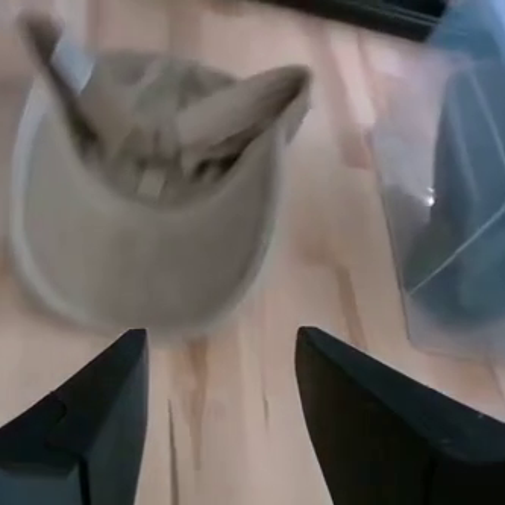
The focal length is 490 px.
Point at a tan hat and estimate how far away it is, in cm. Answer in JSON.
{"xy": [152, 137], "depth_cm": 31.8}
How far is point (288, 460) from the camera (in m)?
0.269
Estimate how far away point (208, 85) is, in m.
0.377
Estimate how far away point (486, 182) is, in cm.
28.0
